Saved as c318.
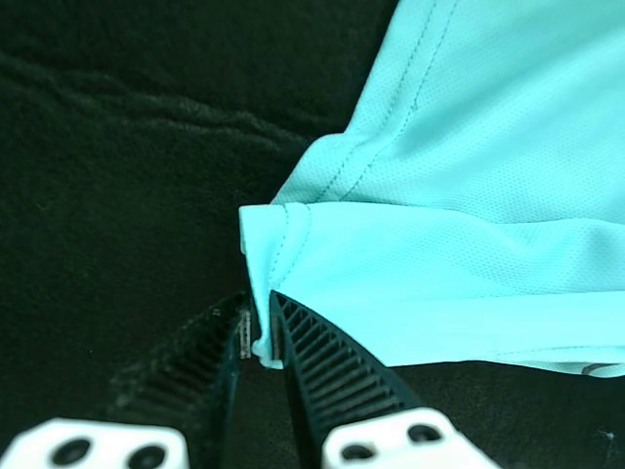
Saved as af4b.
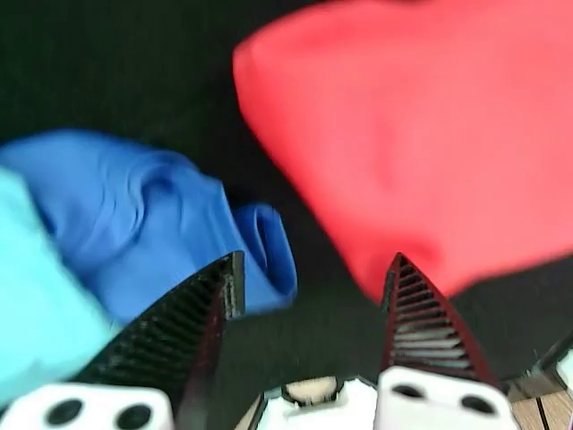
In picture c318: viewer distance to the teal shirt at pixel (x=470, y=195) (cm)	15.7
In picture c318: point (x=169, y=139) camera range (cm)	15.9
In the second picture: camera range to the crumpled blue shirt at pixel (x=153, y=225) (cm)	17.2
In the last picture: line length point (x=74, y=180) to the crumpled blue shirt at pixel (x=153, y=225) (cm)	3.5
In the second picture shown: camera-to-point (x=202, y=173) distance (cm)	16.9
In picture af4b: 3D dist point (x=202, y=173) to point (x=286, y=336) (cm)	9.9
